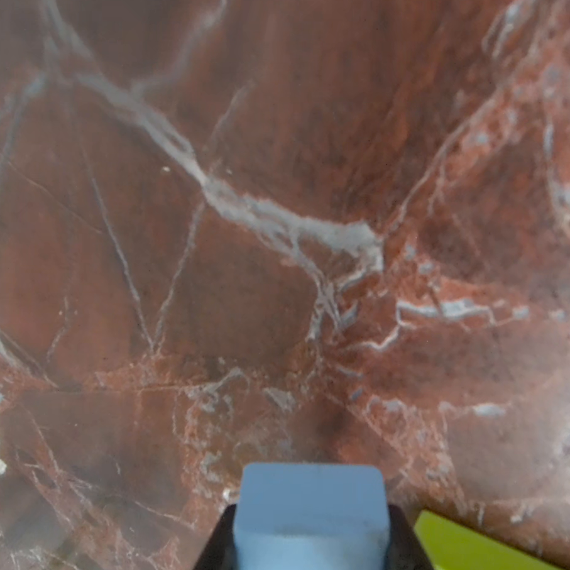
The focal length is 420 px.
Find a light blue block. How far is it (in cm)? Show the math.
Location: (312, 517)
Endpoints: (238, 559), (384, 559)
Span in the image = 384 − 238 = 146 px
Physical span ≈ 2.7 cm
Distance from the camera = focal length × physical span ÷ span in the image = 420 × 2.7 ÷ 146 = 7.8 cm
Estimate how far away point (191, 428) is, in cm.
13.4
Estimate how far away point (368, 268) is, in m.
0.091
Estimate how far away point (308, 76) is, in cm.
7.9
